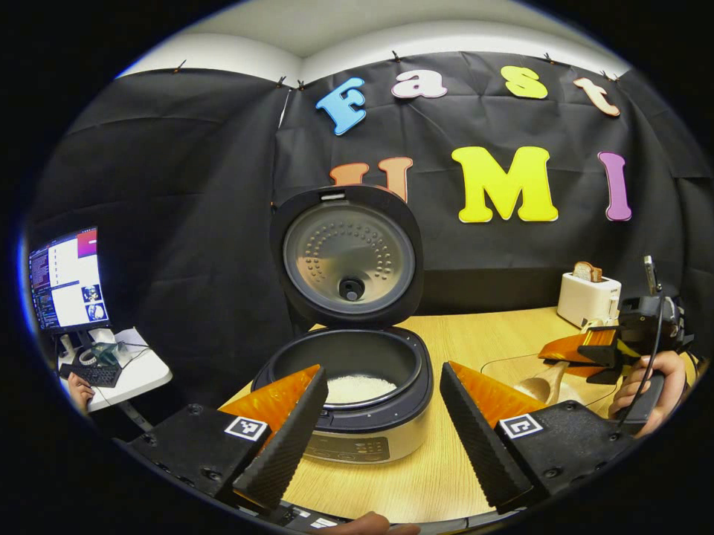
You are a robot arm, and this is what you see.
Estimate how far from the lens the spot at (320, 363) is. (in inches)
Approx. 13.4 in.

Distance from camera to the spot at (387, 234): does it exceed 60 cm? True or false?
False.

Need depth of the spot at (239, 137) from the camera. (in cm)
Approx. 77.9 cm.

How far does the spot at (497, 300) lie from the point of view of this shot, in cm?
Approx. 68.9 cm.

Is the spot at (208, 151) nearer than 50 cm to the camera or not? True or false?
False.

